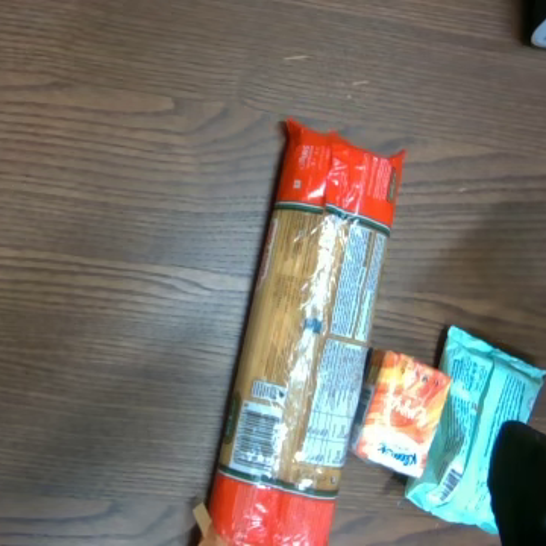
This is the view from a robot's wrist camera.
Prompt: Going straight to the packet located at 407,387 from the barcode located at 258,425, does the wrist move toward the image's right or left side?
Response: right

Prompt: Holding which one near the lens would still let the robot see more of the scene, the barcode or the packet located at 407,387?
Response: the barcode

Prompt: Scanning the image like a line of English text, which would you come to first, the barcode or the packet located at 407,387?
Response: the barcode

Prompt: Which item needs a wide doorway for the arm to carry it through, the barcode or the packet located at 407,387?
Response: the packet

